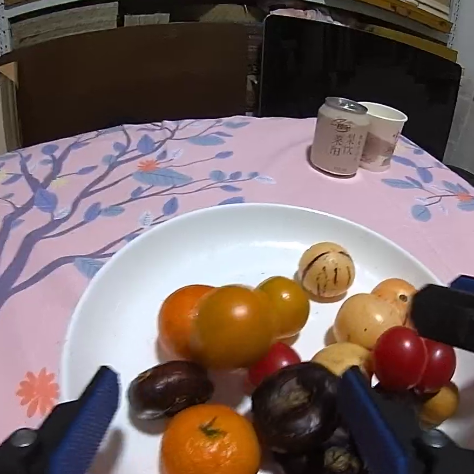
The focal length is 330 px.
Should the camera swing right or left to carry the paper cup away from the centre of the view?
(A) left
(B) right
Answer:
A
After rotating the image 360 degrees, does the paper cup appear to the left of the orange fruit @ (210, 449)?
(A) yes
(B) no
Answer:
B
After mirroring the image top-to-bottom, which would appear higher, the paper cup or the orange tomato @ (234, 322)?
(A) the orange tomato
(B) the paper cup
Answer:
A
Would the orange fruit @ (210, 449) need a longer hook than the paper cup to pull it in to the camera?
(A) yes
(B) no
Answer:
B
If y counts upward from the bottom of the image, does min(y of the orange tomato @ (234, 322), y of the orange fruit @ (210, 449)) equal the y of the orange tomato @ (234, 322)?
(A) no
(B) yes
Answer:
A
